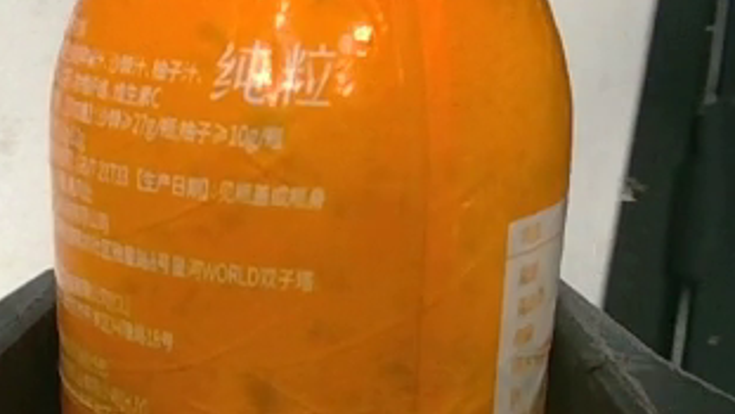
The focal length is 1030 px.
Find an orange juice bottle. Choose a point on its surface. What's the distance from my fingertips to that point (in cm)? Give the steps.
Where the fingertips would meet: pixel (306, 292), depth ≈ 14.9 cm
Orange juice bottle: pixel (315, 81), depth ≈ 9.4 cm
Ahead = object depth - fingertip depth = 9.4 - 14.9 = -5.5 cm
Right of the fingertips ≈ 0.3 cm
Down from the fingertips ≈ -2.6 cm
Straight-line distance = √(ahead² + right² + down²) = √((-5.5)² + 0.3² + (-2.6)²) = 6.1 cm
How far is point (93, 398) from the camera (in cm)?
11.1
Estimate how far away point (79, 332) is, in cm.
11.1
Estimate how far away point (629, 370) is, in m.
0.105
